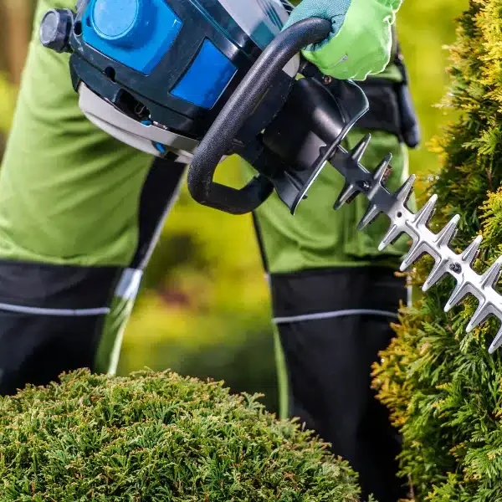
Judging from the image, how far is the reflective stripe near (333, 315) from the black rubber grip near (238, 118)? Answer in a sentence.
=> The actual distance between the reflective stripe near (333, 315) and the black rubber grip near (238, 118) is close to 0.39 m.
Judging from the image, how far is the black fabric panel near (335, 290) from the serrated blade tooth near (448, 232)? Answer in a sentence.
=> The actual distance between the black fabric panel near (335, 290) and the serrated blade tooth near (448, 232) is close to 0.29 m.
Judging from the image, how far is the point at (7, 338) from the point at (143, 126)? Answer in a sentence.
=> The actual distance between the point at (7, 338) and the point at (143, 126) is close to 0.37 m.
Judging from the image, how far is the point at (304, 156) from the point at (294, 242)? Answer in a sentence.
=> The actual distance between the point at (304, 156) and the point at (294, 242) is close to 0.25 m.
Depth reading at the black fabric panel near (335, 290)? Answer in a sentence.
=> Relative to the camera, the black fabric panel near (335, 290) sits at a depth of 1.48 m.
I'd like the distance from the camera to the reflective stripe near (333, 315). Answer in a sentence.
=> From the viewpoint of this photo, the reflective stripe near (333, 315) is 1.48 m away.
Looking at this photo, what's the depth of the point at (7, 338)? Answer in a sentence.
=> Looking through the camera, the point at (7, 338) is about 1.49 m away.
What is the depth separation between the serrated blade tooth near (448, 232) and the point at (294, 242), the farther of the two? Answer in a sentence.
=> Seen from the camera, the point at (294, 242) lies further off than the serrated blade tooth near (448, 232) by about 0.28 m.
